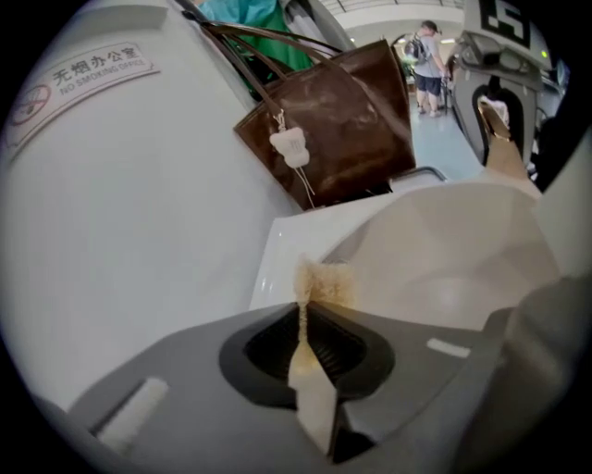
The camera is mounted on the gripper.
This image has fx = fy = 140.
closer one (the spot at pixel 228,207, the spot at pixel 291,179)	the spot at pixel 228,207
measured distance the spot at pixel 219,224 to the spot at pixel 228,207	1.4 inches
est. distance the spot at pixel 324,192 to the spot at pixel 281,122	7.0 inches
